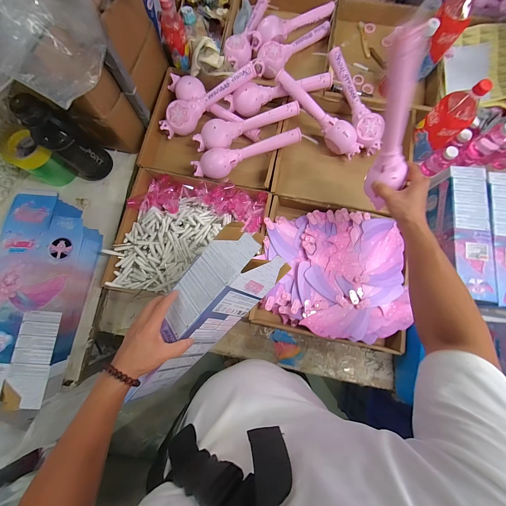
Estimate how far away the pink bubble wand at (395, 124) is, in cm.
40.2
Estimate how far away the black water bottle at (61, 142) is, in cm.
55.2
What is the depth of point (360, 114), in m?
0.600
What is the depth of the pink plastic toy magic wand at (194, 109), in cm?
63.6
